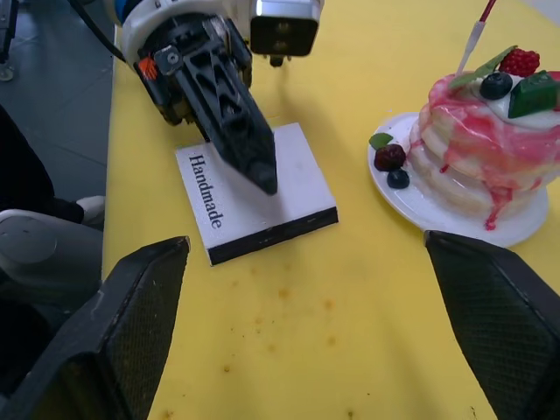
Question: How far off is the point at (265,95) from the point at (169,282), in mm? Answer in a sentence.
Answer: The distance is about 229 millimetres.

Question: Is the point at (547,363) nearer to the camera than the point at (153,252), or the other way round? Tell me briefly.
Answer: Going with the point at (547,363).

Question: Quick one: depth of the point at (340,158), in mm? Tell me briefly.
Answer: Looks like 249 millimetres.

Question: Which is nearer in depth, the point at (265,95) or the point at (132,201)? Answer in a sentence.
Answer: That would be the point at (132,201).

